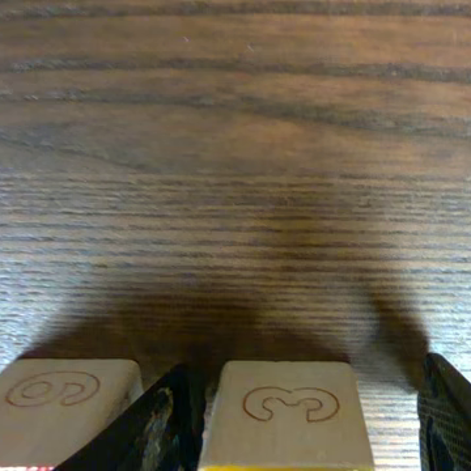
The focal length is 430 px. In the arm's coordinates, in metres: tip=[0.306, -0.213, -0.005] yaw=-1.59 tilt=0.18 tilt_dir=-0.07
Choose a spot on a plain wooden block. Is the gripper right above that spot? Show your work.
Plain wooden block: pixel (288, 423)
Spot straight below the gripper: (291, 386)
Error right in the image ≈ -0.001 m
Error up in the image ≈ 0.003 m
Image right, in the arm's axes = (cos(yaw), sin(yaw)) = (cos(-1.59), sin(-1.59)) = (-0.019, -1.000)
Image up, in the arm's axes = (-sin(yaw), cos(yaw)) = (1.000, -0.019)
Move = error right * image right + error up * image up = -0.001 * (-0.019, -1.000) + 0.003 * (1.000, -0.019) = (0.003, 0.001) m
Goal = tip + move = (0.306, -0.213) + (0.003, 0.001) = (0.309, -0.212) m
Distance to move = sqrt(0.003^2 + 0.001^2) = 0.003 m
Lined up (within 0.02 m)? 0.003 < 0.02, so yes
